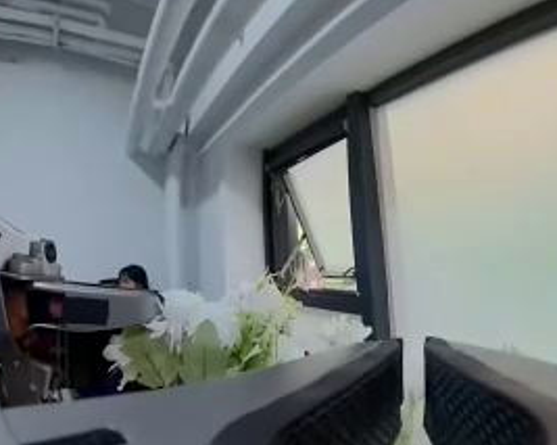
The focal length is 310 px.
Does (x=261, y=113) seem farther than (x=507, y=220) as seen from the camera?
Yes

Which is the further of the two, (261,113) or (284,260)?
(284,260)

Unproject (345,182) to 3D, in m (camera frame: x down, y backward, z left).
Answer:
(-0.181, -1.433, -0.299)

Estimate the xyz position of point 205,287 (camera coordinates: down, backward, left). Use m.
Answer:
(0.408, -2.135, 0.470)

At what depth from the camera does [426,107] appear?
0.99 metres

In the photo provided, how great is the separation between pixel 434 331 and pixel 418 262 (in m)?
0.26

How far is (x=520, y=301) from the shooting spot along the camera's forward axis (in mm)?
711

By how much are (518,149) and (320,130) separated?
92.1 cm

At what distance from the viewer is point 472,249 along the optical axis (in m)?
0.85

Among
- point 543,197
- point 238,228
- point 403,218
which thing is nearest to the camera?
point 543,197

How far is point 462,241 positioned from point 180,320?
895 mm

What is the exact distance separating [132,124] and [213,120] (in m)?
0.54

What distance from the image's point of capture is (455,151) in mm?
890

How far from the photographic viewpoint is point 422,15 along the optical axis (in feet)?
2.26

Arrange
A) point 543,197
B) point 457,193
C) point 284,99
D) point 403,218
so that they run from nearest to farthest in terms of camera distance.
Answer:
point 543,197, point 457,193, point 403,218, point 284,99

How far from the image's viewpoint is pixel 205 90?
5.676ft

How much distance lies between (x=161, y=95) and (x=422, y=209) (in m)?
1.65

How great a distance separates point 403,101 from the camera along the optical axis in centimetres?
109.0

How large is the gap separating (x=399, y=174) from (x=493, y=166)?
396 millimetres

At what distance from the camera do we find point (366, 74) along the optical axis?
1040mm

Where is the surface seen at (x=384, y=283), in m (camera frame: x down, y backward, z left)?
(0.241, -1.164, -0.392)

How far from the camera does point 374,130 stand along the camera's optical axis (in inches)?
47.38

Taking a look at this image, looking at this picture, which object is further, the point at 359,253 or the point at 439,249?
the point at 359,253
